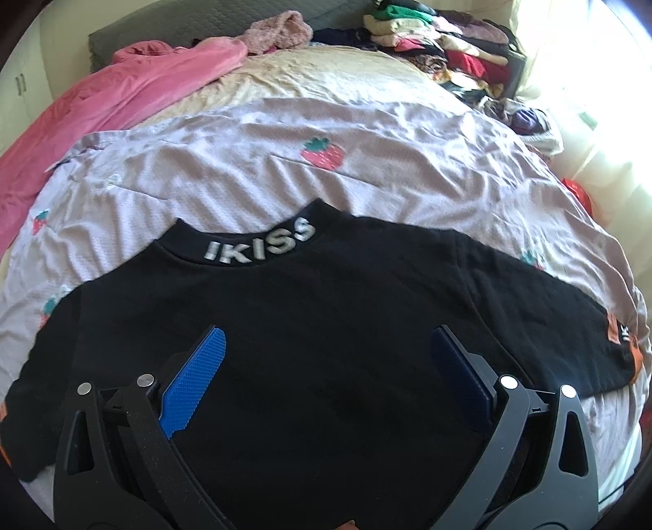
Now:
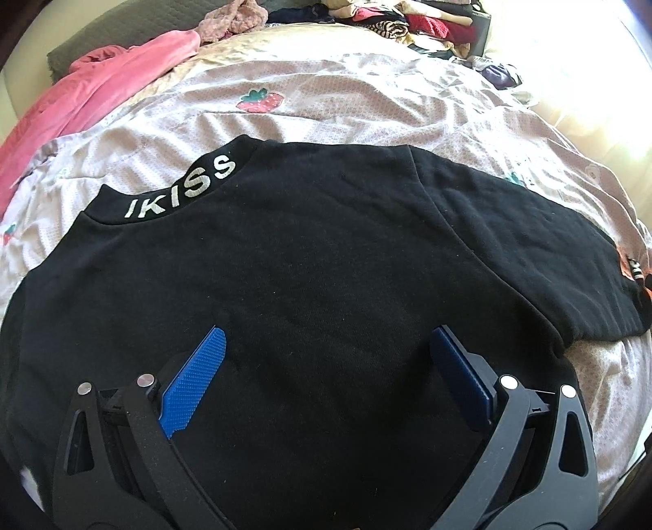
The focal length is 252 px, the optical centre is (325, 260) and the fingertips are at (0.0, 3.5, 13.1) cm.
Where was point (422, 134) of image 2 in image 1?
[462, 212]
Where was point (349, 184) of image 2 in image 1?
[403, 262]
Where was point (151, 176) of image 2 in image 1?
[223, 215]
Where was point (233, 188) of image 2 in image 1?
[313, 253]
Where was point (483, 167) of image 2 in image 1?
[505, 247]
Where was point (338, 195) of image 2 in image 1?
[394, 271]
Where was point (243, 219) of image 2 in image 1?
[323, 283]
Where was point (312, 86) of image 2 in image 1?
[372, 147]
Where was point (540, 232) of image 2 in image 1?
[540, 309]
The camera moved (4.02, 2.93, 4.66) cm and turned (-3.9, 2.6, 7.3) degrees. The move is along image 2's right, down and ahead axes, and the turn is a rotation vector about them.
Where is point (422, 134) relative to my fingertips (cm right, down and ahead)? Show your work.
Match in image 1: (462, 212)
Lens distortion: too large to triangulate
Estimated depth ≈ 20.1 cm
Right of the camera ≈ 9.1 cm
Down from the camera ≈ -11.7 cm
From the fingertips = (right, down, depth) − fingertips = (9.1, -11.7, 20.1) − (0.0, 3.5, 13.1) = (9.1, -15.2, 7.0) cm
Between the fingers? no
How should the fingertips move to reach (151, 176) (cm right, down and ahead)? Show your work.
Match in image 1: (223, 215)
Lens distortion: too large to triangulate
Estimated depth ≈ 17.8 cm
Right of the camera ≈ -15.7 cm
Down from the camera ≈ -7.5 cm
From the fingertips = (right, down, depth) − fingertips = (-15.7, -7.5, 17.8) − (0.0, 3.5, 13.1) = (-15.7, -11.0, 4.7) cm
Between the fingers? no
